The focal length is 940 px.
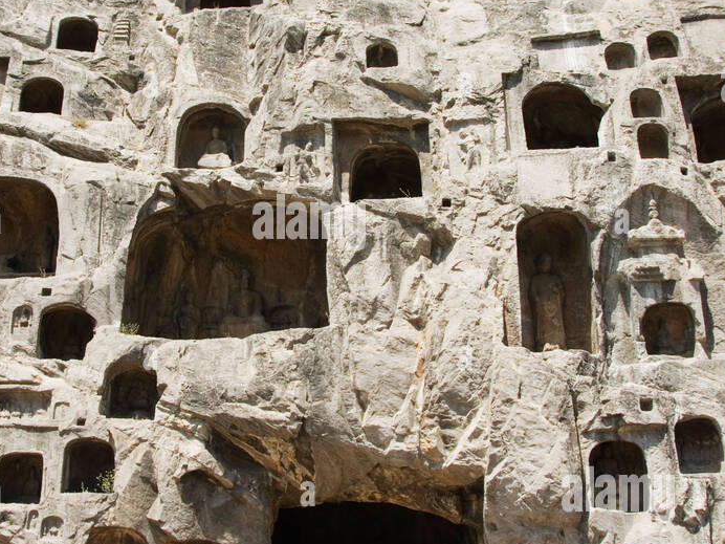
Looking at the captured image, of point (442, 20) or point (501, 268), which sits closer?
point (501, 268)

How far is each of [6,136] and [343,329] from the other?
9151mm

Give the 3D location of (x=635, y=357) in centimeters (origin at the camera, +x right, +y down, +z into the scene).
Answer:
(526, 166, 1848)

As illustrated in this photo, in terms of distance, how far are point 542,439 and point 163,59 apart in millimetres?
13071

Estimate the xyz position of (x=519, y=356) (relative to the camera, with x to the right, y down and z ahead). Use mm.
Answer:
(2786, 1517, 16971)

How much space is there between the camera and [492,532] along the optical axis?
1646 centimetres

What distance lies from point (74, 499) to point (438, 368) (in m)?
7.04

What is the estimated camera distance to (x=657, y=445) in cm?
1702

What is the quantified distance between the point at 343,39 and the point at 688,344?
10.1m

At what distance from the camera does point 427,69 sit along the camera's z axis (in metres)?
21.9

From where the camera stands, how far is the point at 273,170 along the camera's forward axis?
66.4 ft

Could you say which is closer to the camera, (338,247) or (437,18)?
(338,247)

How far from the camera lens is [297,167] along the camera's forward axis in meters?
20.3

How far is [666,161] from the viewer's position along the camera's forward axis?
65.4 ft

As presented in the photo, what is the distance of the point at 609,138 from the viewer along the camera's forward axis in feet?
67.9

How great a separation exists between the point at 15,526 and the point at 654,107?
626 inches

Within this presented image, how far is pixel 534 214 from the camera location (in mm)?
19657

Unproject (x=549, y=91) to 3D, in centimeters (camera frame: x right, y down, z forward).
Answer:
(428, -414, 2184)

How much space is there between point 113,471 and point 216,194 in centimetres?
638

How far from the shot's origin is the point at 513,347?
17471mm

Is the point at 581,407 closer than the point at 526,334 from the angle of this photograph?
Yes
